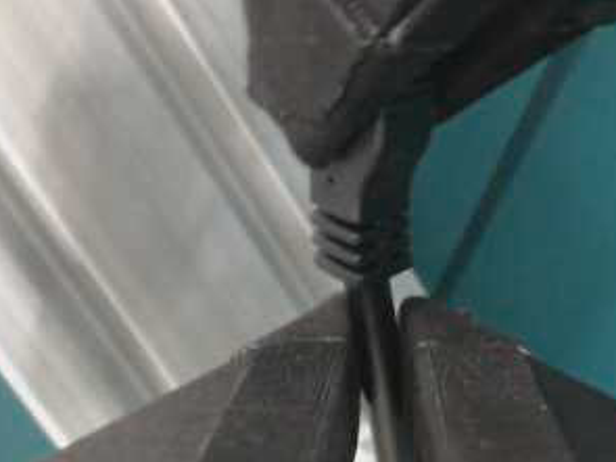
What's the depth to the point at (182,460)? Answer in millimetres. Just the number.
101
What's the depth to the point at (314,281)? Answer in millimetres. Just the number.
224
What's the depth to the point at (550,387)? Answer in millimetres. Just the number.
117
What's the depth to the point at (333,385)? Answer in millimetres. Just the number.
123
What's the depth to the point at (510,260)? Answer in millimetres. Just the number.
251
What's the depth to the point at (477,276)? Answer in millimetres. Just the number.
250
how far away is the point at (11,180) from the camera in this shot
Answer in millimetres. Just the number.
211
